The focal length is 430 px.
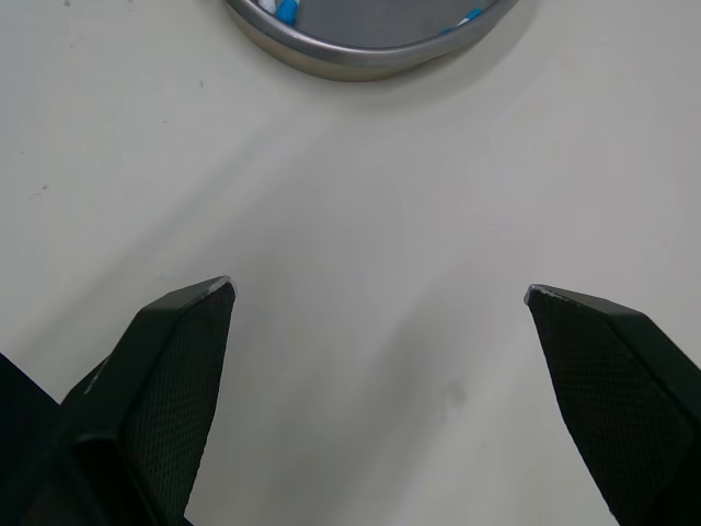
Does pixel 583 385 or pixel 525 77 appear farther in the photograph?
pixel 525 77

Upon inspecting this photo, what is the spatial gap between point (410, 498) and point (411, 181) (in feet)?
0.379

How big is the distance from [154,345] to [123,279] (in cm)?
9.1

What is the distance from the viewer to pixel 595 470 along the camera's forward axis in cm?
7.6

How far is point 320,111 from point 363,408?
0.115 m

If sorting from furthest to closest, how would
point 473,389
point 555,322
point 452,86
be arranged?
1. point 452,86
2. point 473,389
3. point 555,322

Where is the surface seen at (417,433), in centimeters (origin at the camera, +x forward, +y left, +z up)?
(14.9, -2.3, -5.9)

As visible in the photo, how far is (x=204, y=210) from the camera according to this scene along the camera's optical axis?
15.3cm

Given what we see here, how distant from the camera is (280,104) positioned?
169 millimetres

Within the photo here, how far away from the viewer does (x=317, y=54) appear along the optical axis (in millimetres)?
161

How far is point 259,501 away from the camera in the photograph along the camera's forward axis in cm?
12.8

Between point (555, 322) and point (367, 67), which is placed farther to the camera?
point (367, 67)

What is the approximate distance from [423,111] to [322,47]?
4.9cm

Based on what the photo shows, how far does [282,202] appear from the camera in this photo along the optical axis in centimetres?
16.0

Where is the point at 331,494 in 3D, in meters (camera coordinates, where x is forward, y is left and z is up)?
(0.138, 0.007, -0.074)

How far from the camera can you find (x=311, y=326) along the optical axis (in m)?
0.150

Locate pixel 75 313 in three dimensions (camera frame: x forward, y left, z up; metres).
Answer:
(0.137, 0.090, -0.016)

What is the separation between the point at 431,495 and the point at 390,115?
145 millimetres

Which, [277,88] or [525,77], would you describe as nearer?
[277,88]

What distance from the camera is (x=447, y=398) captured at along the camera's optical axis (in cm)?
15.3

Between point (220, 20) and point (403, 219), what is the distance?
0.111m

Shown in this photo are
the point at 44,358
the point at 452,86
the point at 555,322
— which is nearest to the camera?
the point at 555,322

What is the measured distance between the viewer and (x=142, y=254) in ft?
0.478
